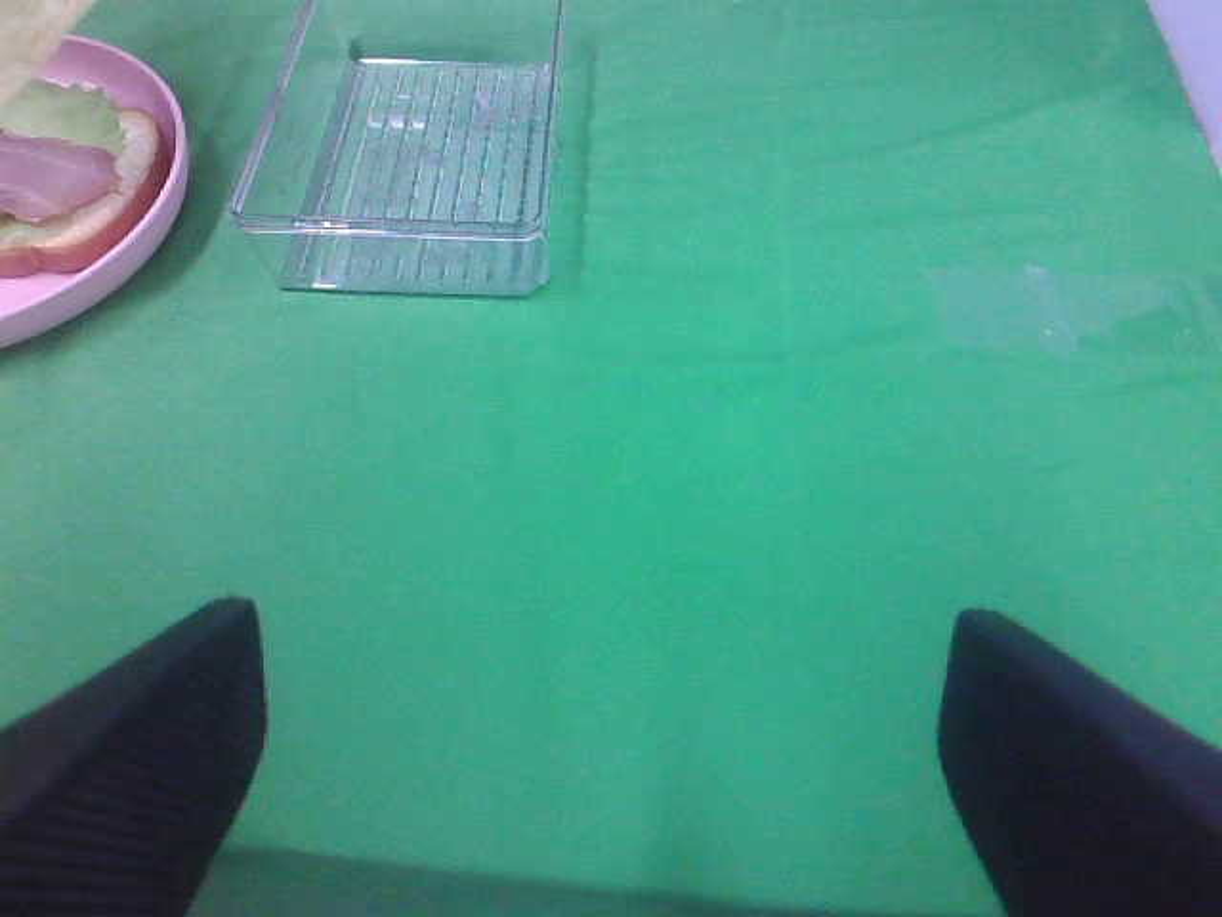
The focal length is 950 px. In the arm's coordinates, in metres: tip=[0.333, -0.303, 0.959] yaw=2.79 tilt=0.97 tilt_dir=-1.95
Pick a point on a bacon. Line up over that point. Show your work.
Bacon: pixel (52, 176)
Going straight down, the gripper lands at: (576, 915)
Offset right in the picture: about -0.236 m
Offset up in the picture: about 0.296 m
Picture right, in the arm's axes = (cos(yaw), sin(yaw)) = (cos(2.79), sin(2.79)) = (-0.939, 0.344)
Picture up, in the arm's axes = (-sin(yaw), cos(yaw)) = (-0.344, -0.939)
Move = offset right * picture right + offset up * picture up = -0.236 * (-0.939, 0.344) + 0.296 * (-0.344, -0.939) = (0.120, -0.359) m
New position = tip + move = (0.333, -0.303) + (0.120, -0.359) = (0.453, -0.662) m
Length of the move = sqrt(0.120^2 + (-0.359)^2) = 0.379 m
Lined up before moving (within 0.02 m)? 0.379 >= 0.02, so no
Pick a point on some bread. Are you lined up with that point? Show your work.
Bread: pixel (65, 243)
Going straight down, the gripper lands at: (576, 915)
Offset right in the picture: about -0.223 m
Offset up in the picture: about 0.262 m
Picture right, in the arm's axes = (cos(yaw), sin(yaw)) = (cos(2.79), sin(2.79)) = (-0.939, 0.344)
Picture up, in the arm's axes = (-sin(yaw), cos(yaw)) = (-0.344, -0.939)
Move = offset right * picture right + offset up * picture up = -0.223 * (-0.939, 0.344) + 0.262 * (-0.344, -0.939) = (0.119, -0.323) m
New position = tip + move = (0.333, -0.303) + (0.119, -0.323) = (0.452, -0.626) m
Length of the move = sqrt(0.119^2 + (-0.323)^2) = 0.344 m
Lined up (within 0.02 m)? 0.344 >= 0.02, so no
